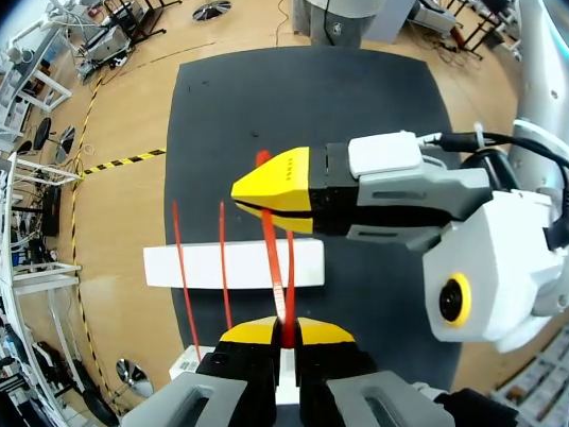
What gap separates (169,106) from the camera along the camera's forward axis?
49.64 inches

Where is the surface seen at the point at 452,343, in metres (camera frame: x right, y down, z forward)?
(0.427, 0.328, 0.379)

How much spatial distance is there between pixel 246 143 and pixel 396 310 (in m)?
0.458

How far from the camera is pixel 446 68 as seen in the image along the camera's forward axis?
129.5 centimetres

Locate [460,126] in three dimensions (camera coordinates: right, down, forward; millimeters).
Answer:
(1335, -684, 1239)

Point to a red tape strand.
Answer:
[277,268]

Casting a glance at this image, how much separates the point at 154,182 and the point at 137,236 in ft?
1.174

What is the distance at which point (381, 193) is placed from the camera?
0.094 meters

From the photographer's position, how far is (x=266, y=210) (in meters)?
0.121

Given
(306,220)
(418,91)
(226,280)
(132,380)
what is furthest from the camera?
(132,380)

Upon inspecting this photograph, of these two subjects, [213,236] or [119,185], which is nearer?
[213,236]

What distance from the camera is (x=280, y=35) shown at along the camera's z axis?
4.251 ft

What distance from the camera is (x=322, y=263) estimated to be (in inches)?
11.77

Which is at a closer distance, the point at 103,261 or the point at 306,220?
the point at 306,220

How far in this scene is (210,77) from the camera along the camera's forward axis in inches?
17.48

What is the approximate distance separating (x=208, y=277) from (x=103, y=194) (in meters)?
1.530

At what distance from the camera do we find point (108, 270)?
1.189m

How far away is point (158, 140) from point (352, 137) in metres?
1.297
